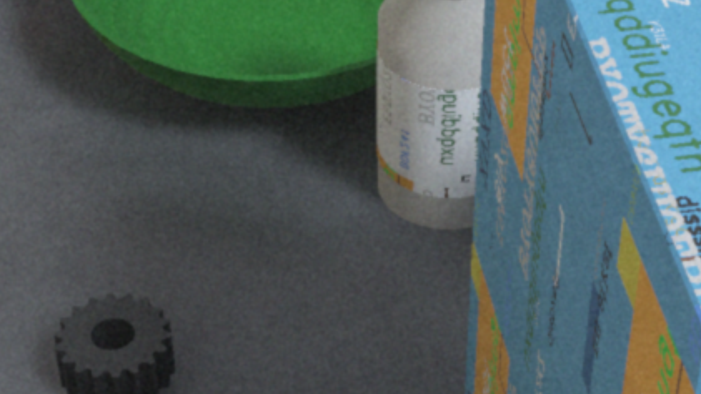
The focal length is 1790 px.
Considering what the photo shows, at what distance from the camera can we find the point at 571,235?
0.384 metres

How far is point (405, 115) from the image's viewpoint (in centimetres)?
59.7

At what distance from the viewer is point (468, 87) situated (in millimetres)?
582

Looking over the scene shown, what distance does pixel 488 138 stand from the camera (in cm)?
46.4

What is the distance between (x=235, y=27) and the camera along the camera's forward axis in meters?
0.704

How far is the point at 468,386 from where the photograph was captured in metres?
0.542

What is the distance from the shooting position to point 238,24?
706 millimetres
